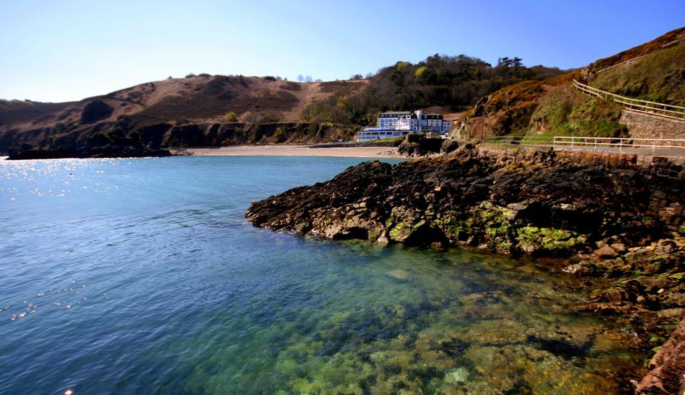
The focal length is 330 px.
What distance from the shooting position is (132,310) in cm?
1155

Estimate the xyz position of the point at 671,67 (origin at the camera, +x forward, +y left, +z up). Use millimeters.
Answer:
(28359, -28124, 11129)

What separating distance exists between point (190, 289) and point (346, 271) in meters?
6.28

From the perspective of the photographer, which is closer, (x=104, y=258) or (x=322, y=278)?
(x=322, y=278)

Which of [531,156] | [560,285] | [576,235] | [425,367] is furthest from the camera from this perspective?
[531,156]

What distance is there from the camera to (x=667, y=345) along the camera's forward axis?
6.45 meters

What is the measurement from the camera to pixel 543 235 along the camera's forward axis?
603 inches

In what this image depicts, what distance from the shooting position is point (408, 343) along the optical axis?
8.81m

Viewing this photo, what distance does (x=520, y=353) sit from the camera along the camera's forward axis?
26.7 feet

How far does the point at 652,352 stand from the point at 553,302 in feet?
9.30

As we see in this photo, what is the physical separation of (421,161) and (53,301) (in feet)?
84.4

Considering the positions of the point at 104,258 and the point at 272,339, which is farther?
the point at 104,258

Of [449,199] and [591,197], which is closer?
[591,197]

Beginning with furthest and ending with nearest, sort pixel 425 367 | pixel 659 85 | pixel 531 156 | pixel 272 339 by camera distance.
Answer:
pixel 659 85, pixel 531 156, pixel 272 339, pixel 425 367

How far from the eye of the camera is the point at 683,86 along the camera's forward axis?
2602 cm

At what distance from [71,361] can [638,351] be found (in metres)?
14.3

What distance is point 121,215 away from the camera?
2739 centimetres

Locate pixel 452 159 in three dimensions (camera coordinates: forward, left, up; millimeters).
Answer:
(28531, -9470, 3310)

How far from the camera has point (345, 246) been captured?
17312mm

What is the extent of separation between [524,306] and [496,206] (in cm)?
812

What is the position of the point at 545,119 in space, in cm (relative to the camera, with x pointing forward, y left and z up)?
(4038, -2472, 949)

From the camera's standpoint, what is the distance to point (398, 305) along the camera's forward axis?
10906mm

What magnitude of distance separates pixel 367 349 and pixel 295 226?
12705mm
